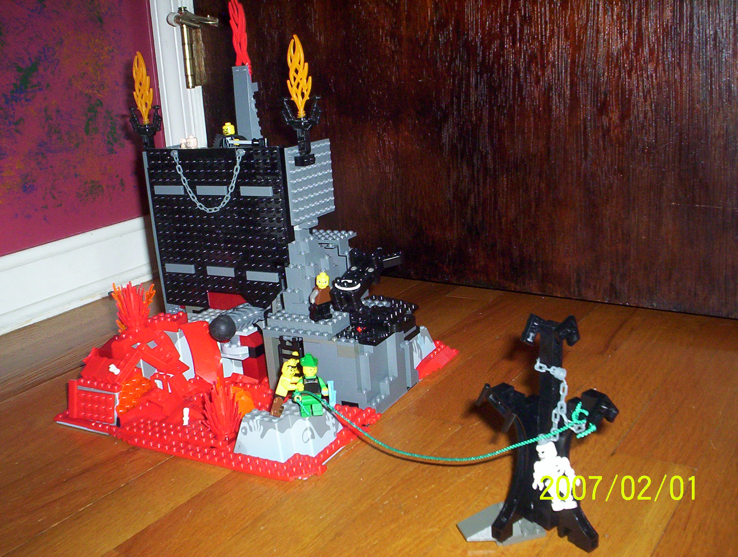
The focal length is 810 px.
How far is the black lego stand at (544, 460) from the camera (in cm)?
46.3
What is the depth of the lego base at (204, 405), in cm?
72.4
